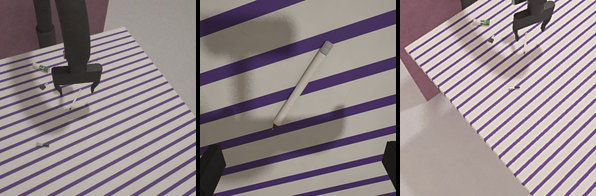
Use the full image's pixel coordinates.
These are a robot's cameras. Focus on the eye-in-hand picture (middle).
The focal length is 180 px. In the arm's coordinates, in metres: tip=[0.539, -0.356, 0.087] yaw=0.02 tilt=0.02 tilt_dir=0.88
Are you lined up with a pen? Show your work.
Pen: at (303, 83)
Going straight down, the gripper lands at: (301, 99)
Error right in the image ≈ 0.001 m
Error up in the image ≈ 0.021 m
Image right, in the arm's axes = (cos(yaw), sin(yaw)) = (cos(0.02), sin(0.02)) = (1.000, 0.020)
Image up, in the arm's axes = (-sin(yaw), cos(yaw)) = (-0.020, 1.000)
Move = error right × image right + error up × image up = 0.001 × (1.000, 0.020) + 0.021 × (-0.020, 1.000) = (0.001, 0.021) m
Target = tip + move = (0.539, -0.356) + (0.001, 0.021) = (0.540, -0.335) m
Length of the move = √(0.001² + 0.021²) = 0.021 m
Lined up (within 0.02 m)? 0.021 ≥ 0.02, so no
